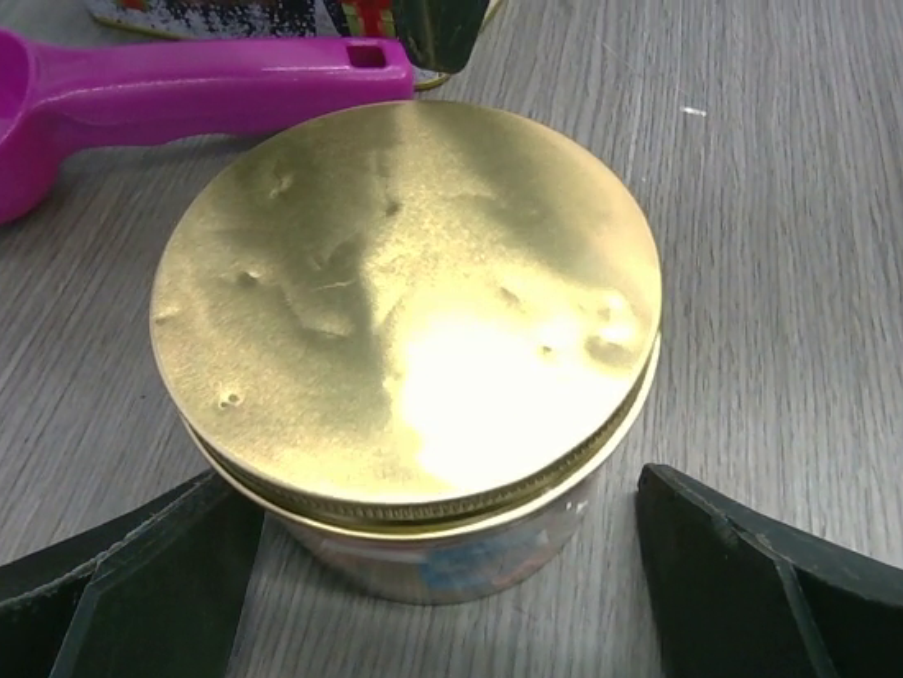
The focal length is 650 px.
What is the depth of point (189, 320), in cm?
9.8
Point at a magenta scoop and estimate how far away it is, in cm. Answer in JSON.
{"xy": [25, 105], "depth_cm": 17.8}
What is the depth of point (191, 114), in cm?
19.8
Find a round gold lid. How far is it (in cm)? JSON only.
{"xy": [407, 302], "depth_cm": 9.8}
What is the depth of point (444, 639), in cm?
14.0
